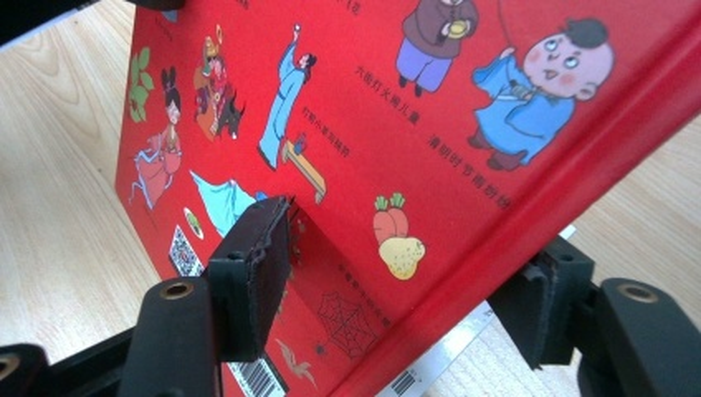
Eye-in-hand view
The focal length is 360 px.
The distance from the camera to the book near (414, 124) comes out to six centimetres.
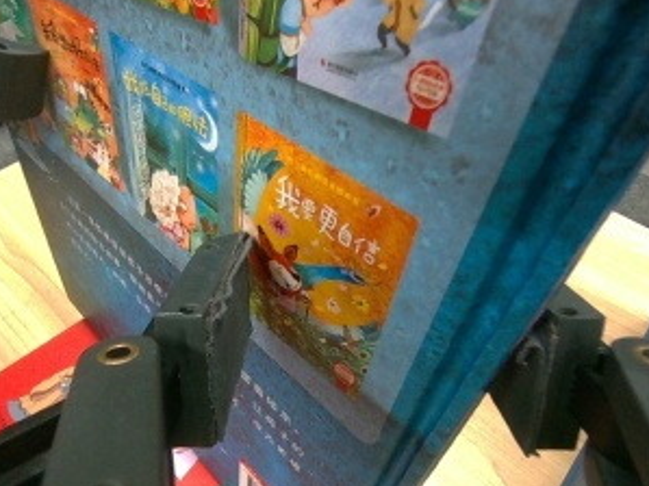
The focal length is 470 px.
The distance from the camera to the book near (376, 196) comes out to seven centimetres.
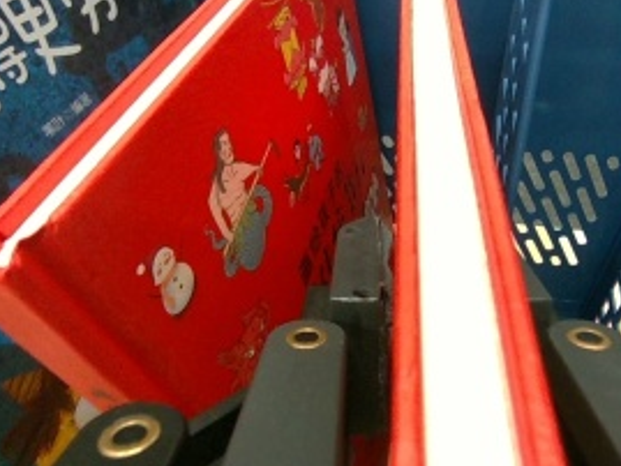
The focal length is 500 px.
The distance from the camera to the spot at pixel (38, 282) comes out to seven centimetres.
